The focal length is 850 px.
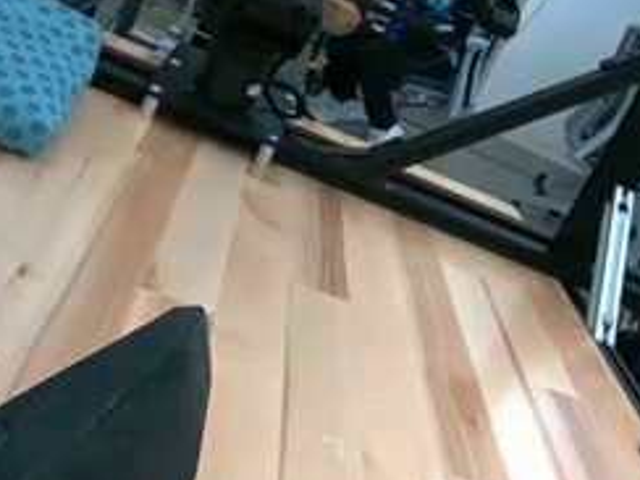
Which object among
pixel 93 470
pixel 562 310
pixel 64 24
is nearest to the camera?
pixel 93 470

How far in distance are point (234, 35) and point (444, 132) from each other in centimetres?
20.9

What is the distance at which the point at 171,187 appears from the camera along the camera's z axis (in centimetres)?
62.8

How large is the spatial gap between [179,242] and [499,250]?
37.0 cm

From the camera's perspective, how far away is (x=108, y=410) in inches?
3.02

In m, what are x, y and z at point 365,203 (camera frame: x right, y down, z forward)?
(0.043, -0.034, 0.785)

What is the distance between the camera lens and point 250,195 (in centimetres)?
67.8

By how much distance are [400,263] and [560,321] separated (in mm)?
155

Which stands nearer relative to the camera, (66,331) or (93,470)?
(93,470)

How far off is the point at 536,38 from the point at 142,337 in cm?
497.2

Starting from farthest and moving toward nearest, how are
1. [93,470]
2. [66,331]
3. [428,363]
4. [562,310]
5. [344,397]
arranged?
[562,310] > [428,363] > [344,397] > [66,331] > [93,470]

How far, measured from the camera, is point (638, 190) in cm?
80.3

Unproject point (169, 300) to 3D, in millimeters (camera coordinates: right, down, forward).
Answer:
(-84, 34, 489)

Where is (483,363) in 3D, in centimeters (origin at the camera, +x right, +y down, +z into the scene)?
(11.4, 8.5, 58.7)

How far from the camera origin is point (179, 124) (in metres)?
0.751

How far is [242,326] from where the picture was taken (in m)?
0.497

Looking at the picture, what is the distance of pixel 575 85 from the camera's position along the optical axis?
2.513 ft

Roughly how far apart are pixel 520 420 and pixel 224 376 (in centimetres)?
20.1

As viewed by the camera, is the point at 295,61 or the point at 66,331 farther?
the point at 295,61

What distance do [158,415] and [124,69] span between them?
736 millimetres

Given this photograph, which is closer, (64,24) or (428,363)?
(428,363)

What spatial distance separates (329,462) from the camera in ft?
1.367

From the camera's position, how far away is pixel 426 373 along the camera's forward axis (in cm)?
54.0
